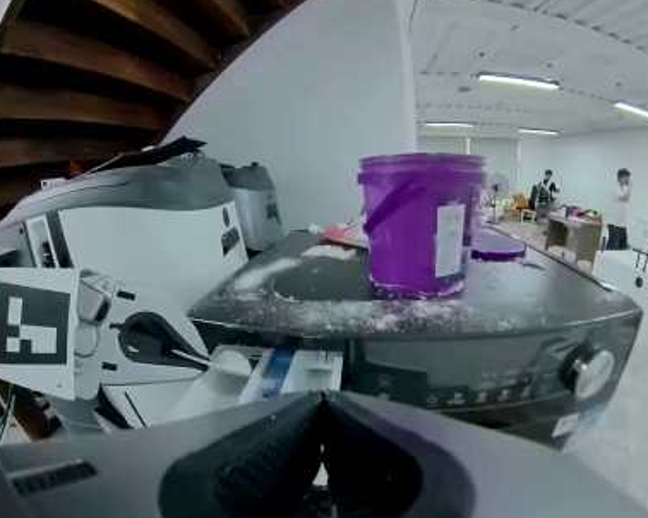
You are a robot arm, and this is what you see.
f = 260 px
Guess how far pixel <227, 156> is from the lens. Use centimeters. Round it.
~158 centimetres

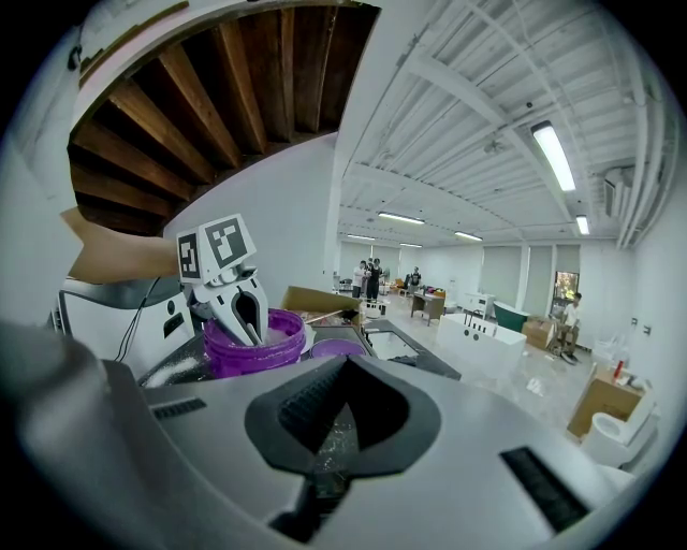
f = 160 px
Guess how far pixel <361, 134> is from the lens. Use centimeters. Round it.
~126 centimetres

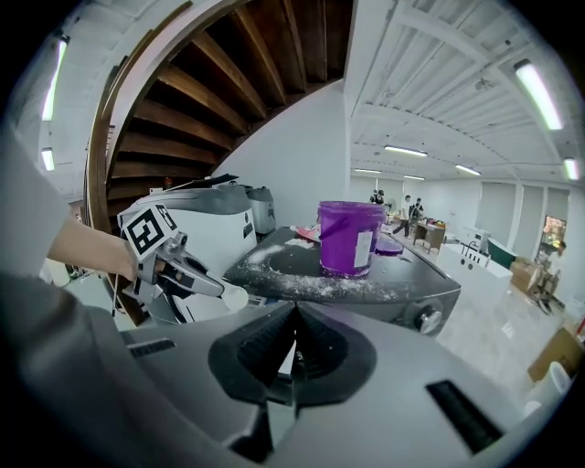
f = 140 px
Guess how far pixel <341, 247> is from the lens. Use centimeters. Round it.
~29 centimetres

